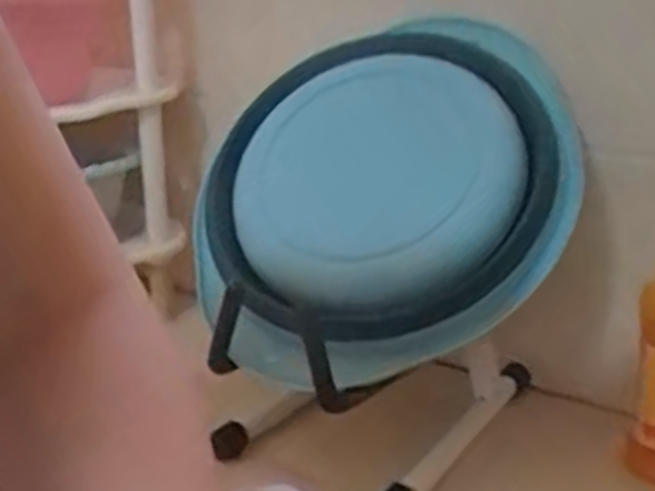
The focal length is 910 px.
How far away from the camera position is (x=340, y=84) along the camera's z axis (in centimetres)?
87.6

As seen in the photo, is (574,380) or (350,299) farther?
(574,380)

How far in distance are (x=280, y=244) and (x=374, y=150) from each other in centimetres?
12.7

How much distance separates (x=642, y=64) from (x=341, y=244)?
13.87 inches

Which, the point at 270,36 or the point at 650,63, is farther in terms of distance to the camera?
the point at 270,36

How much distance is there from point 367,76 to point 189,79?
354 millimetres

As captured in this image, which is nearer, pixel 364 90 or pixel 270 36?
pixel 364 90

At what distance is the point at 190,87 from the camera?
3.773 feet

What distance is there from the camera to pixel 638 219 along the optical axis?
85.2 centimetres

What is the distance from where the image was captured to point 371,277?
0.85m

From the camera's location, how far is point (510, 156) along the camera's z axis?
2.657ft

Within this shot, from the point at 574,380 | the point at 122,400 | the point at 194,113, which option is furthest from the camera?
the point at 194,113

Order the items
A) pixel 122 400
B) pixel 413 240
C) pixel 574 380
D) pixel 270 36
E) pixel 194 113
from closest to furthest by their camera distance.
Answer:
1. pixel 122 400
2. pixel 413 240
3. pixel 574 380
4. pixel 270 36
5. pixel 194 113

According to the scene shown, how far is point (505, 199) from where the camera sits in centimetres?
81.3

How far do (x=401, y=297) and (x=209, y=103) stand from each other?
1.424ft

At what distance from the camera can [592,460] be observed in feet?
3.04

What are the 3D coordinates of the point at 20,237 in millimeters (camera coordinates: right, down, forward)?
(-99, -3, 297)

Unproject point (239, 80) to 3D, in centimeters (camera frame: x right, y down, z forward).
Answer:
(-10.7, -20.0, 110.8)

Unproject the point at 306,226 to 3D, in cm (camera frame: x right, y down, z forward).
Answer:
(-2.0, -1.8, 87.4)

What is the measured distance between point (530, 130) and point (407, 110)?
0.12 meters

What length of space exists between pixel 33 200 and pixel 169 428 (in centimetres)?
8.7

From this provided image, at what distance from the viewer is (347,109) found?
34.39 inches

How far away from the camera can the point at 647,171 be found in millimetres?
843
